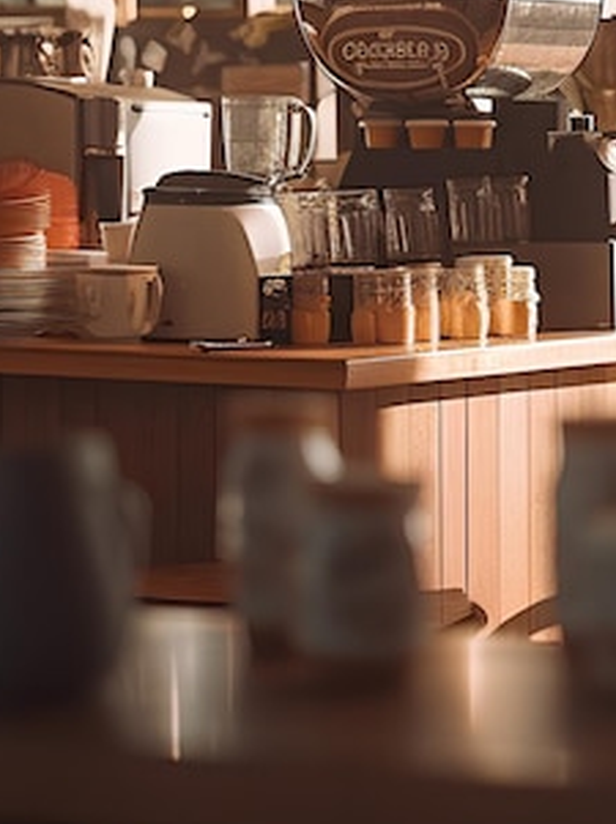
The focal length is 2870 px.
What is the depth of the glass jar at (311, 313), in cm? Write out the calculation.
Opposite edges: (311, 269), (311, 347)
True size ~ 12.3 cm
Apparent size = 347 - 269 = 78 px
Distance from the camera = focal length * true size / apparent size = 2870 * 12.3 / 78 = 452.6 cm
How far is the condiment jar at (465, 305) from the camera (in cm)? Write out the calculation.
Opposite edges: (466, 264), (466, 345)
True size ~ 12.9 cm
Apparent size = 345 - 264 = 81 px
Distance from the camera = focal length * true size / apparent size = 2870 * 12.9 / 81 = 457.1 cm
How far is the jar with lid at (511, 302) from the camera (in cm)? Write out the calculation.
Opposite edges: (510, 263), (510, 341)
True size ~ 12.9 cm
Apparent size = 341 - 263 = 78 px
Distance from the camera = focal length * true size / apparent size = 2870 * 12.9 / 78 = 474.7 cm
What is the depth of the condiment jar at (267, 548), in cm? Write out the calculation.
Opposite edges: (319, 423), (251, 645)
True size ~ 15.3 cm
Apparent size = sqrt((319 - 251)**2 + (645 - 423)**2) = 232 px
Distance from the camera = focal length * true size / apparent size = 2870 * 15.3 / 232 = 189.3 cm
